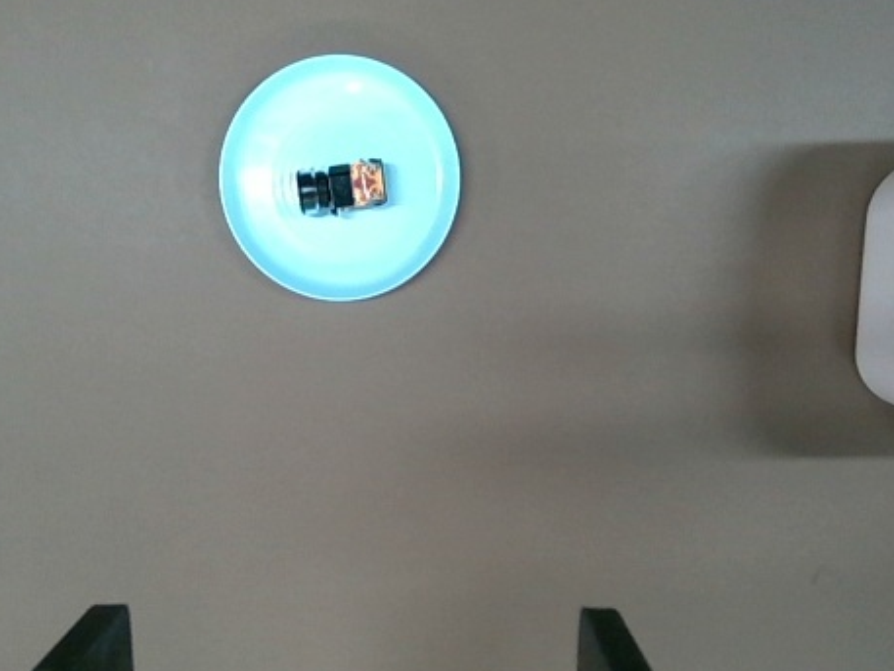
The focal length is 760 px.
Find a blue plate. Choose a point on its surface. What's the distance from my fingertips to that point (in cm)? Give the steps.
Where the fingertips would meet: pixel (355, 649), depth ≈ 16.4 cm
Blue plate: pixel (325, 110), depth ≈ 58.8 cm
Ahead = object depth - fingertip depth = 58.8 - 16.4 = 42.4 cm
Right of the fingertips ≈ -5.0 cm
Down from the fingertips ≈ -25.8 cm
Total distance = sqrt(ahead^2 + right^2 + down^2) = sqrt(42.4^2 + (-5.0)^2 + (-25.8)^2) = 49.9 cm
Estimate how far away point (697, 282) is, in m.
0.617
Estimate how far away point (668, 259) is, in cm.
61.4
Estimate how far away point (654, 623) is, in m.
0.665
